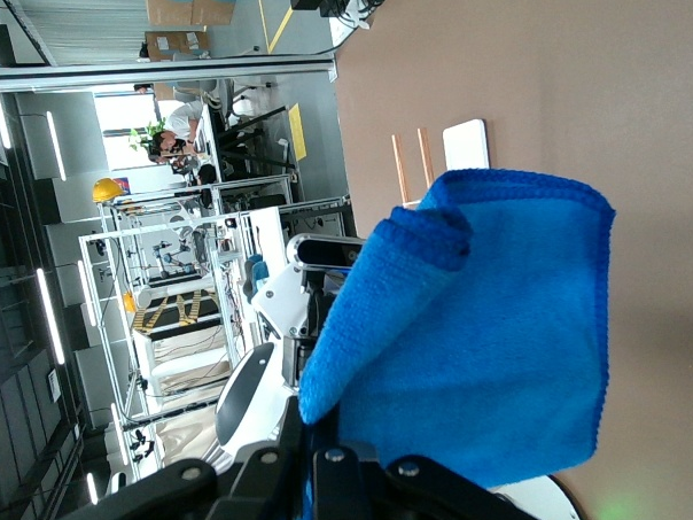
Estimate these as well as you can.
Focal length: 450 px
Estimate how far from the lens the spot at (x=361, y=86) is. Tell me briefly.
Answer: Estimated at 1108 mm.
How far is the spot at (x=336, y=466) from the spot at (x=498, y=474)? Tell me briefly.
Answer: I get 71 mm.
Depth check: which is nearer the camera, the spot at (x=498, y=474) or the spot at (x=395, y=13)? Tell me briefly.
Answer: The spot at (x=498, y=474), by the look of it.
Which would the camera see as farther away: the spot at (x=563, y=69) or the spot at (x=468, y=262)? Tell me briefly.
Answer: the spot at (x=563, y=69)
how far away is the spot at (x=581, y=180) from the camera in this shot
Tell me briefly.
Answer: Close to 593 mm.
